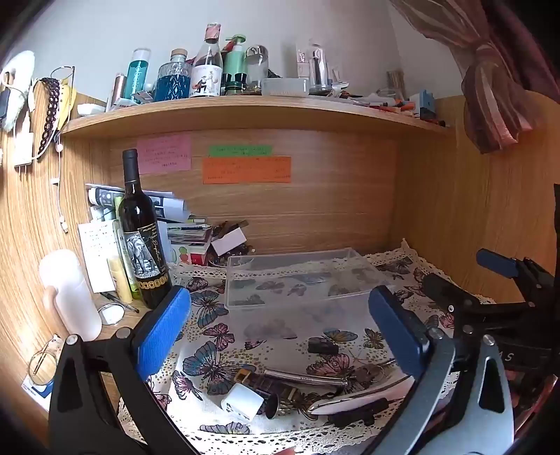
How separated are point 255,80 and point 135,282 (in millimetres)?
431

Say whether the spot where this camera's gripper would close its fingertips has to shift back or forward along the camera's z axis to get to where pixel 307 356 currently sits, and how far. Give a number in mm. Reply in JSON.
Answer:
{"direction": "forward", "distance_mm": 128}

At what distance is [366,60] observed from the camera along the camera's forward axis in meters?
0.449

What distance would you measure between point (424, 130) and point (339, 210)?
303mm

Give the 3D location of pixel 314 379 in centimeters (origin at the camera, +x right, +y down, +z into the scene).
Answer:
(4.3, 18.9, 21.4)

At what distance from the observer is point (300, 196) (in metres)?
0.523

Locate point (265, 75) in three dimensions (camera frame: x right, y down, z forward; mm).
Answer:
(-27, -286, 336)

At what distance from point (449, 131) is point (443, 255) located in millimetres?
275

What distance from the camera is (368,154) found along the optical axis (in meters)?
0.516

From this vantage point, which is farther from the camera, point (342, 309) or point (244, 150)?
point (244, 150)

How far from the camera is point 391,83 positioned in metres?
0.411

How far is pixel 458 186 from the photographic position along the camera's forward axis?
0.330m

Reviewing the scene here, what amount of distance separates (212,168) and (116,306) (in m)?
0.373

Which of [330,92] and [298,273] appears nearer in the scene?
[330,92]

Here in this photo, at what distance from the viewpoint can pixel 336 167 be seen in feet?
1.691

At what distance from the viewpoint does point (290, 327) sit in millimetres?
294

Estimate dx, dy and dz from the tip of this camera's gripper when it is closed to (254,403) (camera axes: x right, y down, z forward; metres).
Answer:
(-0.026, 0.147, 0.035)

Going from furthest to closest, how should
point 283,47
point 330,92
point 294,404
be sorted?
point 283,47 > point 330,92 > point 294,404

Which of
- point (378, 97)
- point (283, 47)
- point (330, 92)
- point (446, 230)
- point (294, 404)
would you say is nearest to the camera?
point (294, 404)

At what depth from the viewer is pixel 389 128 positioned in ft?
1.203

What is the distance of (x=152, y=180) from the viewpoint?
0.447 metres

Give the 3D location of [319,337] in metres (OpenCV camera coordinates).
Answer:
(0.059, 0.167, 0.289)

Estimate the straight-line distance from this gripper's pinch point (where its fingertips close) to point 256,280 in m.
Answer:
0.336

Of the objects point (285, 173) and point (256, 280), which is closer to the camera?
point (256, 280)

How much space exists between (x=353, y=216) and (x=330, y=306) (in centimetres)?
31.3

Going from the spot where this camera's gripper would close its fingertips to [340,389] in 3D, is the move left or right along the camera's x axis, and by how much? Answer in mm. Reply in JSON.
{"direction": "right", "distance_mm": 74}

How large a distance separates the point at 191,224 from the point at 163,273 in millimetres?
117
